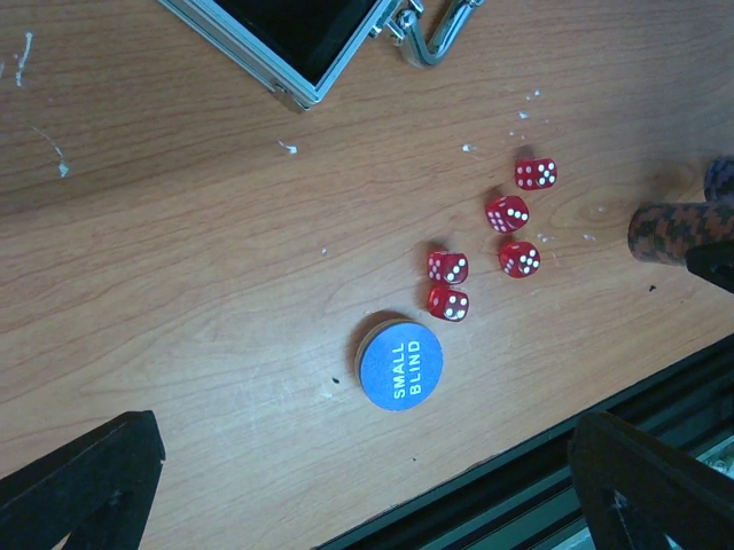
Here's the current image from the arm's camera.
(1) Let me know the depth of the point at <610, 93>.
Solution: 26.9cm
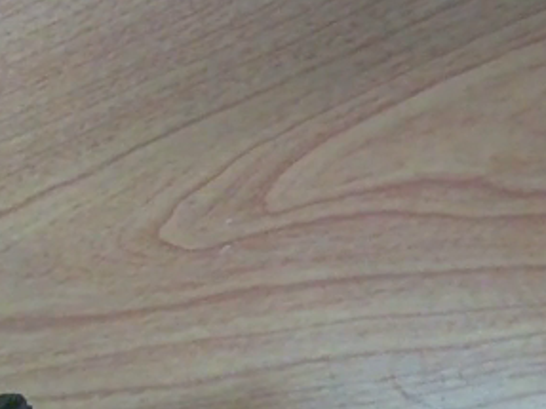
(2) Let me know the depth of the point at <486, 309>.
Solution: 14.6cm
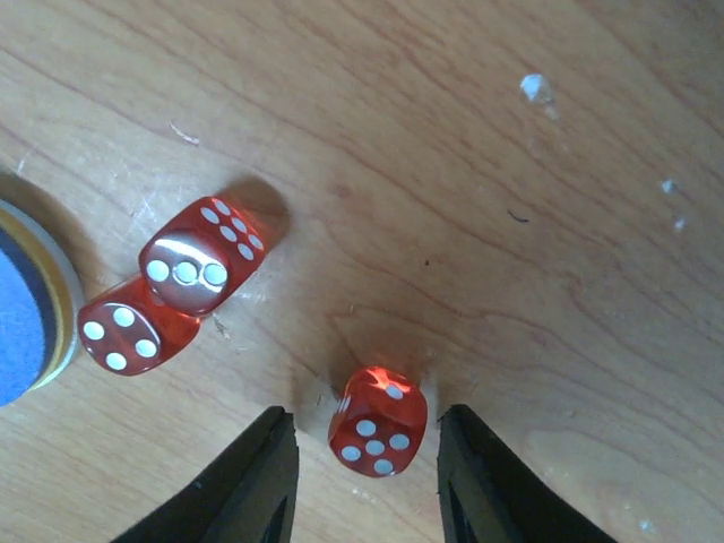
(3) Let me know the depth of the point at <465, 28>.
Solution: 7.2cm
